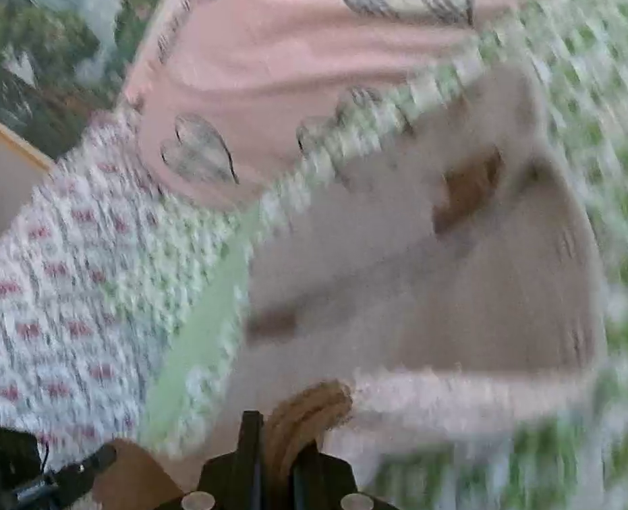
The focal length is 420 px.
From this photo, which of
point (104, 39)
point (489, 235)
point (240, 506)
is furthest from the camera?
point (104, 39)

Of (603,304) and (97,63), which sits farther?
(97,63)

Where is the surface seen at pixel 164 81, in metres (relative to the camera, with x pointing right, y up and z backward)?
(-0.327, 0.408, -0.850)

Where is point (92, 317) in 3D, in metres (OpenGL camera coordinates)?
(-0.500, -0.131, -0.841)

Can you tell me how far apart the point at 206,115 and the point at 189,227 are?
0.997ft

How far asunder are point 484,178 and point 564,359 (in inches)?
7.99

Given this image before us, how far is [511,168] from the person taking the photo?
1.053ft

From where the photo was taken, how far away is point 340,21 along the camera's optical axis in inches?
23.35

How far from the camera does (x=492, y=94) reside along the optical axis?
414mm

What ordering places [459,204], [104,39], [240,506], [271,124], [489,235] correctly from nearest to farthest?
[240,506] → [489,235] → [459,204] → [271,124] → [104,39]

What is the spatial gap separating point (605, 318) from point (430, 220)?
8.58 inches

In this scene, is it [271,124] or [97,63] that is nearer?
[271,124]

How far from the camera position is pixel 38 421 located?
2.110 ft

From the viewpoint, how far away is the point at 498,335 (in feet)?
0.789

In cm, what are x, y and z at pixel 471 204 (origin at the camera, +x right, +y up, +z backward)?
(13.8, 4.7, -34.6)

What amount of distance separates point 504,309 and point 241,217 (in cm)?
84.7

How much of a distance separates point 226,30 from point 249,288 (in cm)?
47.6

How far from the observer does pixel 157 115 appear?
0.909m

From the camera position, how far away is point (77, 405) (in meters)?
0.718

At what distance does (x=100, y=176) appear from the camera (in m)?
0.940

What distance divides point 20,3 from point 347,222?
1.379 m

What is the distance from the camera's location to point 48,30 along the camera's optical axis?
1031 mm

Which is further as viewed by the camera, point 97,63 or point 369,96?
point 97,63
